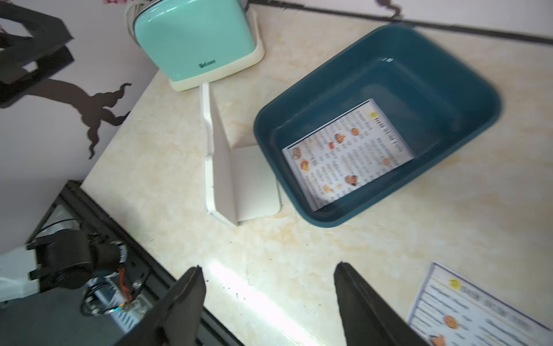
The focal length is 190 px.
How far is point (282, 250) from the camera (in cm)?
37.2
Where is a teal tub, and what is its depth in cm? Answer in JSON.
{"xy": [434, 89], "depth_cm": 37.1}
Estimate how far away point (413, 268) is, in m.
0.32
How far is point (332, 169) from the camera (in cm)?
38.7
